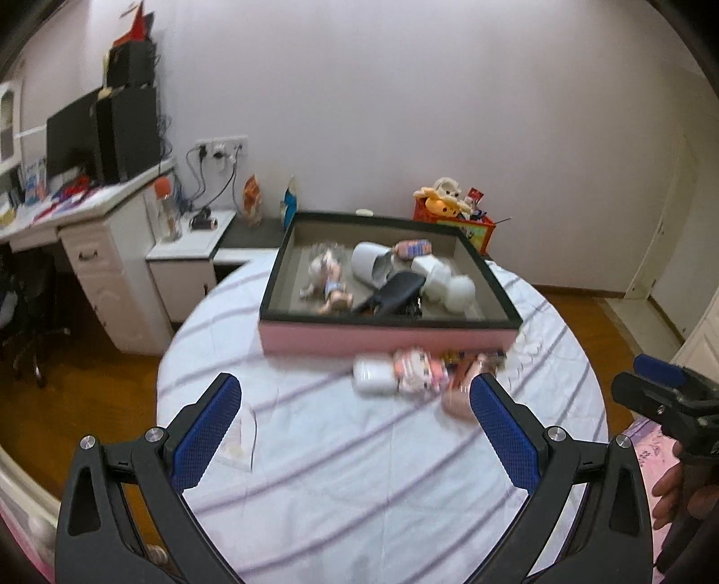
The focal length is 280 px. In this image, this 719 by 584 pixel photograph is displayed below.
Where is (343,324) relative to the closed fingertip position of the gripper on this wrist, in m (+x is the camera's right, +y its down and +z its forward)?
(-0.008, -0.008, 0.125)

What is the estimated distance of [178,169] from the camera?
100.8 centimetres

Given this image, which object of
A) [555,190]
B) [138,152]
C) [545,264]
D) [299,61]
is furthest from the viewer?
[545,264]

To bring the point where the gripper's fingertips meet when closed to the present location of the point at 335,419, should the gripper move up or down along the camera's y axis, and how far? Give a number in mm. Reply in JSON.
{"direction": "down", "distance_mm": 76}

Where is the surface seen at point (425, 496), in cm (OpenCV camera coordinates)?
(5.9, 16.4, 17.6)

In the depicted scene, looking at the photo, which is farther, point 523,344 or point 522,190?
point 522,190

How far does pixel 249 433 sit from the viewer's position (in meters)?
0.206

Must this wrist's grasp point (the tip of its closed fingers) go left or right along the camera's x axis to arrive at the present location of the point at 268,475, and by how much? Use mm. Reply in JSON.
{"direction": "left", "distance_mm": 67}

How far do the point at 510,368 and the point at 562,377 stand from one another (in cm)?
8.8

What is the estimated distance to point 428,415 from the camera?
0.240 meters

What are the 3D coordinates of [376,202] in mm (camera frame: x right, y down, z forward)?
(111, -437, 1257)

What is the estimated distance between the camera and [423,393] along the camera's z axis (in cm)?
26.0

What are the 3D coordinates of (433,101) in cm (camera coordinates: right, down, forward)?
(35.1, -84.3, 95.4)

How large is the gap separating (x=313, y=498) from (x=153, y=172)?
3.998 feet

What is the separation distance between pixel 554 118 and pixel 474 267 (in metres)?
1.388

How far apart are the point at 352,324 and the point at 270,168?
3.572 ft

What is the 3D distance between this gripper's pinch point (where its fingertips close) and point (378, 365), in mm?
139

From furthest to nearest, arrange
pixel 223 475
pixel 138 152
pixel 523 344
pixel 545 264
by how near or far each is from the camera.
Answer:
1. pixel 545 264
2. pixel 138 152
3. pixel 523 344
4. pixel 223 475

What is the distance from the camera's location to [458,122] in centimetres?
101.6

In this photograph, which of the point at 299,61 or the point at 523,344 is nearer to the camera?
the point at 523,344

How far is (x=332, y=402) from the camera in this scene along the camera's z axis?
24.3 cm

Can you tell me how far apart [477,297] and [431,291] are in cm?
8.9

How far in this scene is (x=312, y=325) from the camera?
10.02 inches

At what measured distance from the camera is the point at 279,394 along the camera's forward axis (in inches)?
9.50

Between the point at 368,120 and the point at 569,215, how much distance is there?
55.16 inches

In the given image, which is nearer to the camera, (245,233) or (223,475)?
(223,475)

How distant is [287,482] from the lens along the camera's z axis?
178mm
